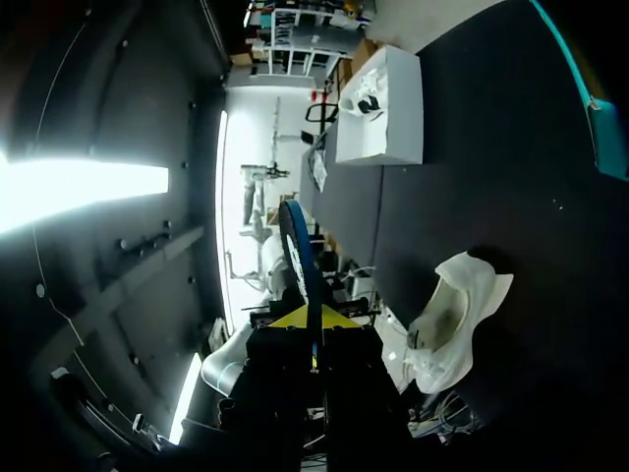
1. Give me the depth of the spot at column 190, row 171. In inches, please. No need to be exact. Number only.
170
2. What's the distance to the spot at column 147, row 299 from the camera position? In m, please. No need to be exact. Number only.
2.53
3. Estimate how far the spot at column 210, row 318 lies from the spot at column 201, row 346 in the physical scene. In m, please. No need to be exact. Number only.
1.58
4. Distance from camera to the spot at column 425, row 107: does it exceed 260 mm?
Yes
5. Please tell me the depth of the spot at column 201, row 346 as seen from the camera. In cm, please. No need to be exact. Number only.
367
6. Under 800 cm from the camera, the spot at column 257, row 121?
Yes
